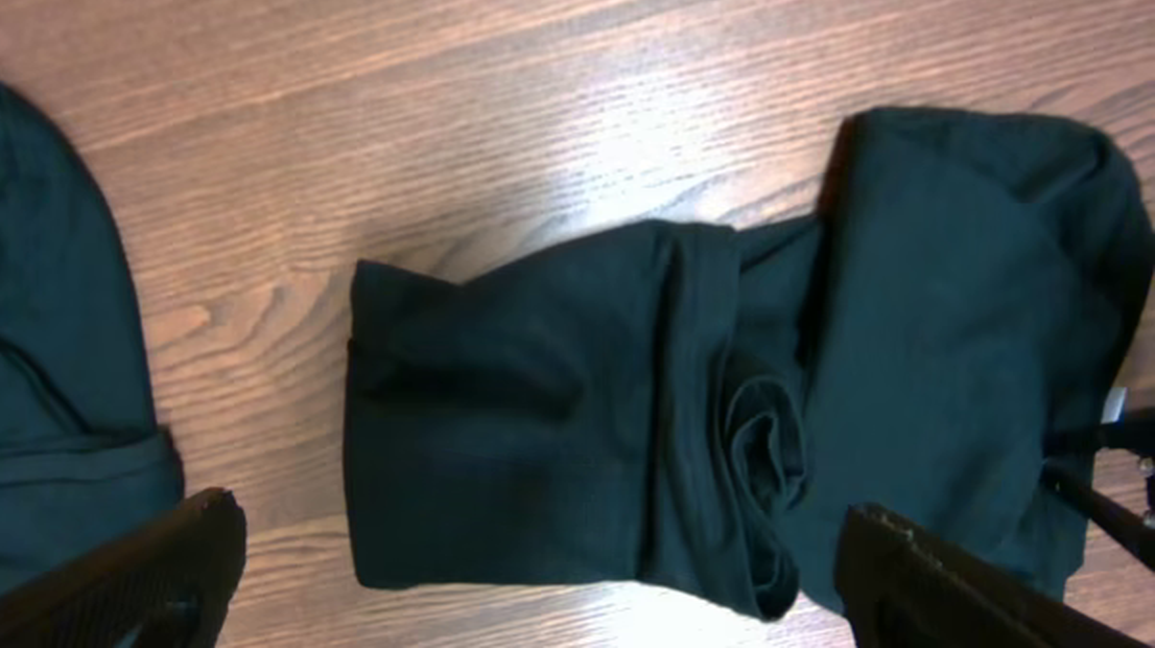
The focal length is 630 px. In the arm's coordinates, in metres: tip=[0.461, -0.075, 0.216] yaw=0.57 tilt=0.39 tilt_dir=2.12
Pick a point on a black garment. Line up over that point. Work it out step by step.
Black garment: pixel (599, 392)
Where the gripper would land: (538, 350)
Gap right in the picture ≈ 0.028 m
Gap up in the picture ≈ -0.019 m
Picture right, in the arm's axes = (cos(yaw), sin(yaw)) = (cos(0.57), sin(0.57)) = (0.842, 0.540)
Picture up, in the arm's axes = (-sin(yaw), cos(yaw)) = (-0.540, 0.842)
Move = gap right × picture right + gap up × picture up = 0.028 × (0.842, 0.540) + (-0.019) × (-0.540, 0.842) = (0.034, -0.001) m
New position = tip + move = (0.461, -0.075) + (0.034, -0.001) = (0.495, -0.076) m
Length of the move = √(0.034² + (-0.001)²) = 0.034 m
Lined up before moving (within 0.02 m)? 0.034 ≥ 0.02, so no
